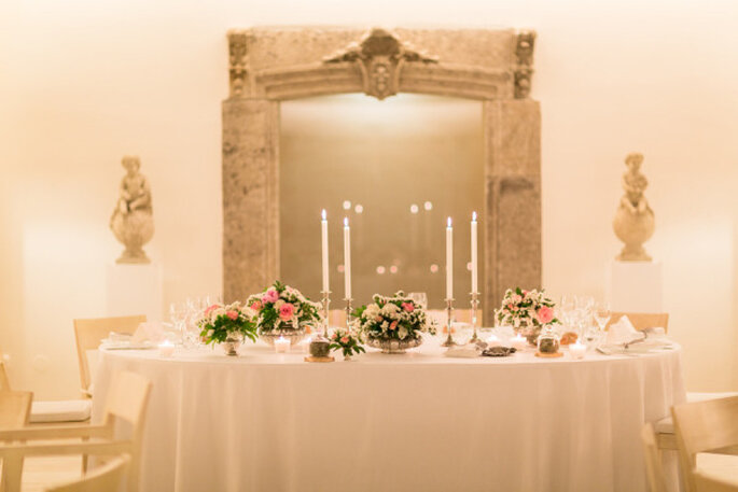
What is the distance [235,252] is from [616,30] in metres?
3.46

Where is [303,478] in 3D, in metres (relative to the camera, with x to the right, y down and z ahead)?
(-0.24, 0.86, 3.10)

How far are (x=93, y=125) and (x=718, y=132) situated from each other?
16.0ft

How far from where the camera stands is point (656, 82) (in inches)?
259

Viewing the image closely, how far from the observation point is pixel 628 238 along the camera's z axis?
19.7 feet

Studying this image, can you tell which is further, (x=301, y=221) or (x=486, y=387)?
(x=301, y=221)

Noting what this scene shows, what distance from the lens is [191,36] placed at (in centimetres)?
648

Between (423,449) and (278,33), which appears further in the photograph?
(278,33)

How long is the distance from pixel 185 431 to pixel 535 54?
4.51m

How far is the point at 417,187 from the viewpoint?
7.41m

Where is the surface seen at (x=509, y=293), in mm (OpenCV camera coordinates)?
(632, 214, 3766)

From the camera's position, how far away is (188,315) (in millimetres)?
3555

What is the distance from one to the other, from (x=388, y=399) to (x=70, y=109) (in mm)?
4448

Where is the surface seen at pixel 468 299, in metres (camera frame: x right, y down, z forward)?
(0.88, 0.48, 7.42)

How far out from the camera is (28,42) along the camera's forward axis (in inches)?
253

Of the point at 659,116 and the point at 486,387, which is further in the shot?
the point at 659,116

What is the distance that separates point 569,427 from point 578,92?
4033mm

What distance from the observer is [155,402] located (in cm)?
324

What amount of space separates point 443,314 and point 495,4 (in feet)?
9.71

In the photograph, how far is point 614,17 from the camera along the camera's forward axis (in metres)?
6.55

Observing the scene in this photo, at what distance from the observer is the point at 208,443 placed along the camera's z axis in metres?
3.15
